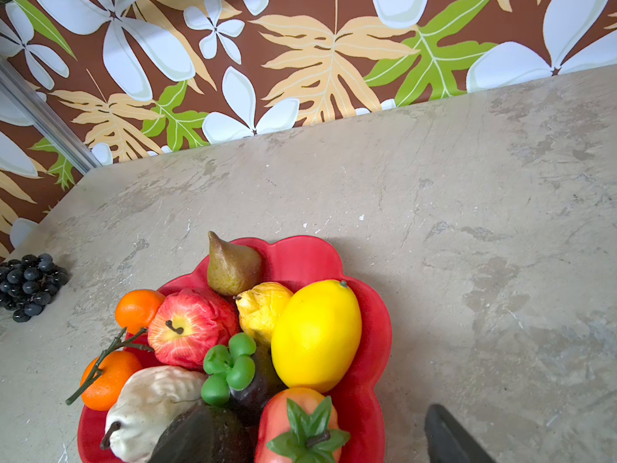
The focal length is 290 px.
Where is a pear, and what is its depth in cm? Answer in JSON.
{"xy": [234, 271], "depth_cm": 26.2}
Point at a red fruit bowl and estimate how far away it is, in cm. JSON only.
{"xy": [301, 260], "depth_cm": 28.4}
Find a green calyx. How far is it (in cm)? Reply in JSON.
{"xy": [309, 445], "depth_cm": 16.6}
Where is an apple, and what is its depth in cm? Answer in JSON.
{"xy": [193, 323], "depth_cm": 23.9}
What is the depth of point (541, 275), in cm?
24.6
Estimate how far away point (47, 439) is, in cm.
29.7
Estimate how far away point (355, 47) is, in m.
0.453
